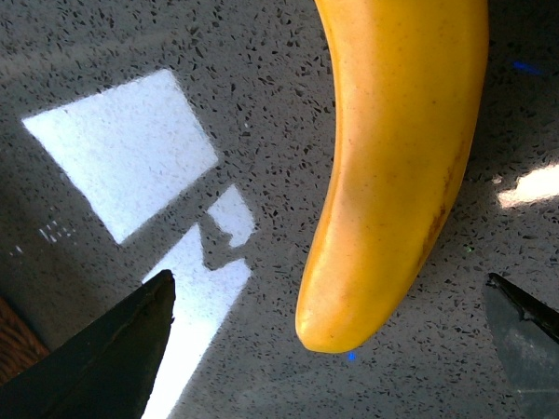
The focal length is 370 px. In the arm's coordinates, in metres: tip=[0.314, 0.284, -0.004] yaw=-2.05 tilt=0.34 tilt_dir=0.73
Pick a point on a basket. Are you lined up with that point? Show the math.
Basket: pixel (21, 349)
Where the gripper would land: (341, 251)
Offset right in the image: about -0.228 m
Offset up in the image: about -0.144 m
Image right, in the arm's axes = (cos(yaw), sin(yaw)) = (cos(-2.05), sin(-2.05)) = (-0.461, -0.887)
Image up, in the arm's axes = (-sin(yaw), cos(yaw)) = (0.887, -0.461)
Move = offset right * image right + offset up * image up = -0.228 * (-0.461, -0.887) + (-0.144) * (0.887, -0.461) = (-0.023, 0.269) m
New position = tip + move = (0.314, 0.284) + (-0.023, 0.269) = (0.291, 0.553) m
Distance to move = sqrt((-0.023)^2 + 0.269^2) = 0.270 m
Lined up (within 0.02 m)? 0.270 >= 0.02, so no
